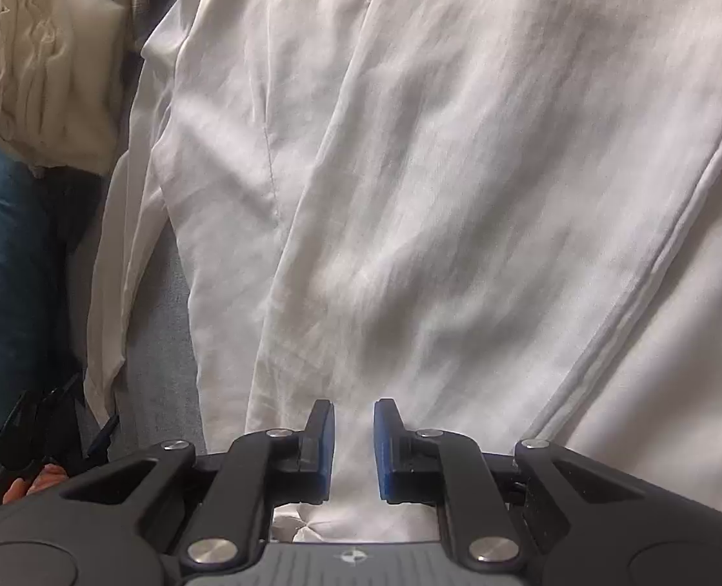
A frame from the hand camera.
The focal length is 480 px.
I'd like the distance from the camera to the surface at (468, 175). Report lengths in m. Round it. 0.14
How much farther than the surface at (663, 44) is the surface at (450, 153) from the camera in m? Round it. 0.05
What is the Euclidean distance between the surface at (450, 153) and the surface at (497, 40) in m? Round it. 0.04
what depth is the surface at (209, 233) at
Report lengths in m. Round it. 0.28
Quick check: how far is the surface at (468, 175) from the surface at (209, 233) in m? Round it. 0.18
